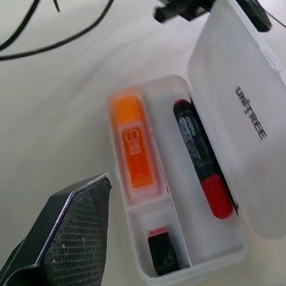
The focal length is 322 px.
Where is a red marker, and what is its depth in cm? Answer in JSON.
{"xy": [199, 162], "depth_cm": 26.9}
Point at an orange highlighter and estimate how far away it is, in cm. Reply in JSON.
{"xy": [134, 147], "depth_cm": 28.2}
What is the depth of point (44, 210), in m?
0.07
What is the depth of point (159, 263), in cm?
23.3
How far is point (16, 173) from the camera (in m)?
0.28
